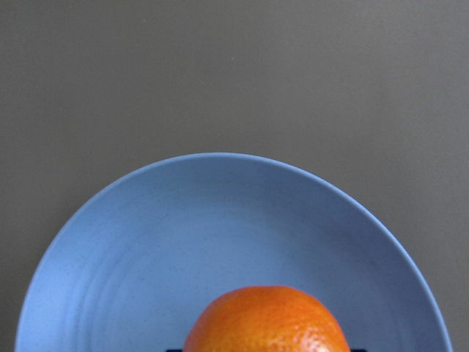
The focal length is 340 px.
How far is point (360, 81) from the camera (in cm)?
20.2
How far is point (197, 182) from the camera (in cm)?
19.1
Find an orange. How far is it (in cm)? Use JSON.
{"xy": [268, 323], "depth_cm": 12.3}
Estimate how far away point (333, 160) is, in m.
0.200
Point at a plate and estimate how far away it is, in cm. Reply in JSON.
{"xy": [182, 235], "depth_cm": 20.4}
